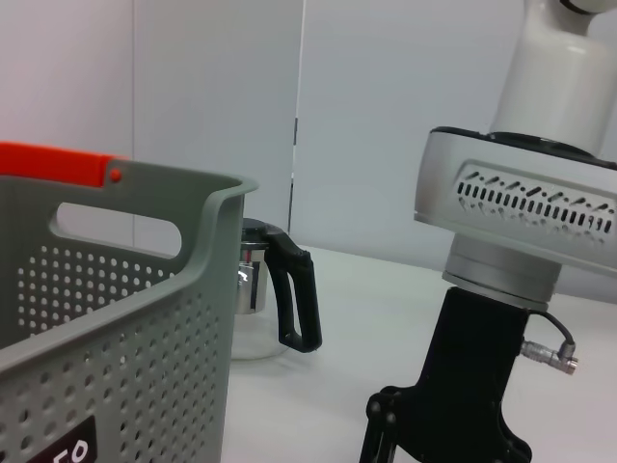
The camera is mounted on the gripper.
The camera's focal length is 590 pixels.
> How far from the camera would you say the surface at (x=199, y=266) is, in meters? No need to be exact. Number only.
0.29
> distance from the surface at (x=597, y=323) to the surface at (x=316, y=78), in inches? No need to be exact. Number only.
20
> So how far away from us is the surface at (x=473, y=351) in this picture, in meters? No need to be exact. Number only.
0.31
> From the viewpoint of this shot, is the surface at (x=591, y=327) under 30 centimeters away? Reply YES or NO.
NO
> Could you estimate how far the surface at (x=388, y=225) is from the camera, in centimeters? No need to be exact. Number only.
91
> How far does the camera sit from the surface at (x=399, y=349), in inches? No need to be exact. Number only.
24
